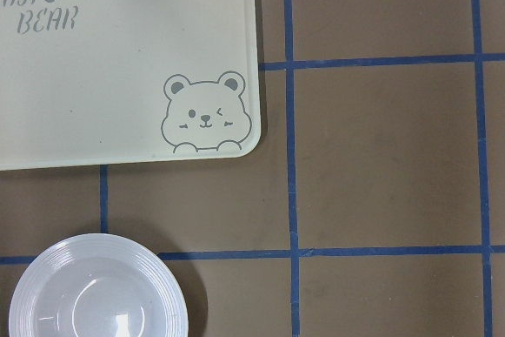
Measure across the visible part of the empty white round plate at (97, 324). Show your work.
Physical size ≈ 22.6 cm
Edges: (9, 323), (188, 323)
Size in pixels = 188 - 9 = 179 px
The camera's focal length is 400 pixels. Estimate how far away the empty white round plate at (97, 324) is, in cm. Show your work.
Distance from the camera = focal length · physical size / size in pixels = 400 · 22.6 / 179 = 50.5 cm
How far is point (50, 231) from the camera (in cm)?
52.6
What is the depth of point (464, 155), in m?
0.504
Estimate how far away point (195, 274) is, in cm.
51.7
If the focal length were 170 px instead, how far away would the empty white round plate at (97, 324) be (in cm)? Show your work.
Distance from the camera = focal length · physical size / size in pixels = 170 · 22.6 / 179 = 21.5 cm
